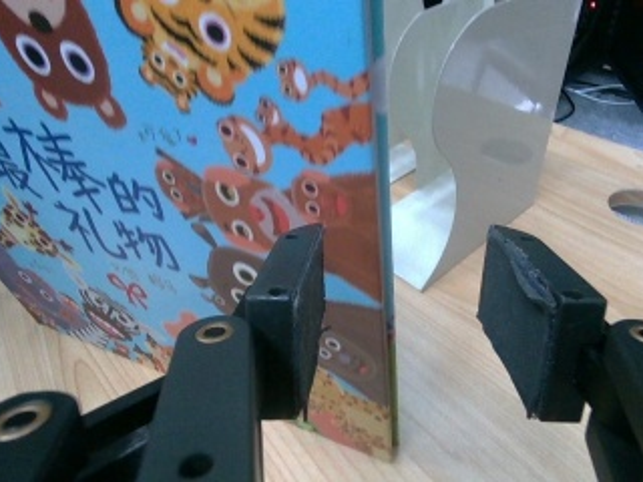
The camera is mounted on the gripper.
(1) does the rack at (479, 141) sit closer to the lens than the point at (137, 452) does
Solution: nope
